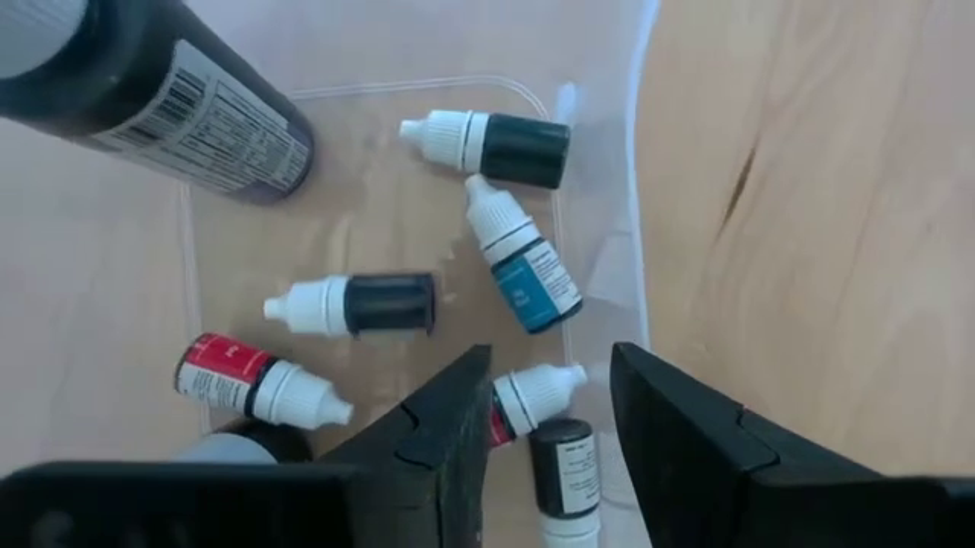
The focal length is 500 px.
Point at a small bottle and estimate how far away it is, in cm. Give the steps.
Location: (533, 279)
Endpoints: (472, 175), (558, 323)
Apparent size = sqrt((558 - 472)^2 + (323 - 175)^2) = 171 px
Actual size ≈ 5.2 cm
Distance = focal length * actual size / apparent size = 500 * 5.2 / 171 = 15.2 cm
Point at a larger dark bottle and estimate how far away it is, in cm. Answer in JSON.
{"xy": [124, 78], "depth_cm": 8.0}
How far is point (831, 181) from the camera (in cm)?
16.1
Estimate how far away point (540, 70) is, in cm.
16.0
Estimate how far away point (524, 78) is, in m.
0.160
